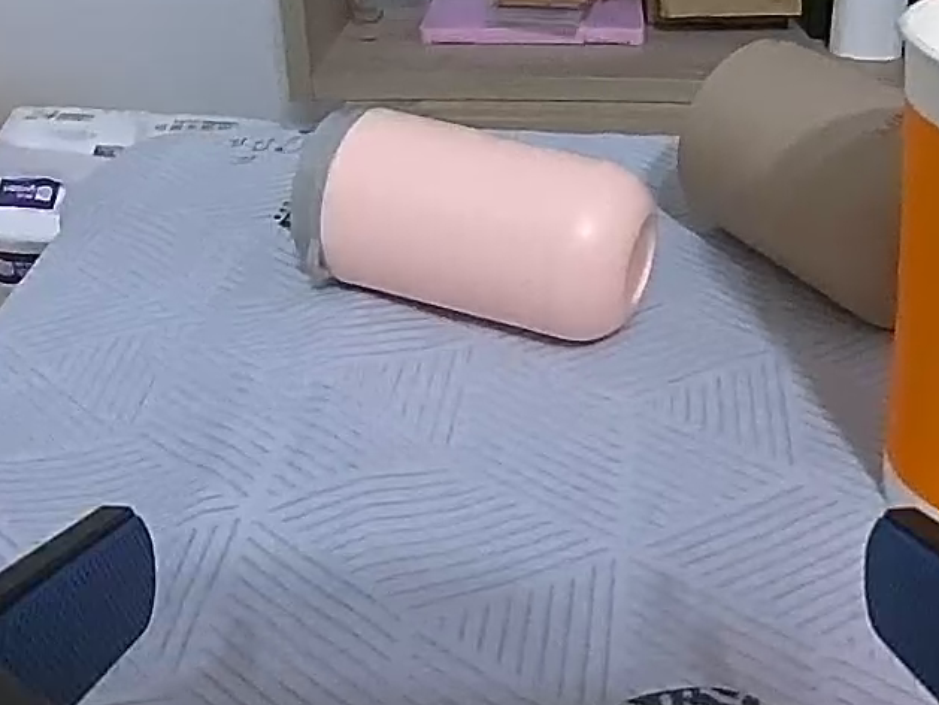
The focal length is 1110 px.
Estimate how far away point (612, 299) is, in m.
0.33
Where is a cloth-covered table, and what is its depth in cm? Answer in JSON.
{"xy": [411, 472], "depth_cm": 28.0}
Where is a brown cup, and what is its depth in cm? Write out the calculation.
Pixel: (799, 172)
Edges: (783, 269), (797, 44)
Apparent span = sqrt((797 - 783)**2 + (269 - 44)**2) = 225 px
Physical span ~ 7.5 cm
Distance = focal length * physical span / apparent span = 1110 * 7.5 / 225 = 37.0 cm
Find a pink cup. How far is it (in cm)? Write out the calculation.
Pixel: (478, 229)
Edges: (449, 314), (495, 133)
Apparent span = sqrt((495 - 449)**2 + (314 - 133)**2) = 187 px
Physical span ~ 5.6 cm
Distance = focal length * physical span / apparent span = 1110 * 5.6 / 187 = 33.2 cm
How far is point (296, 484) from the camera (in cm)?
27.7
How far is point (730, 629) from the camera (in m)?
0.24
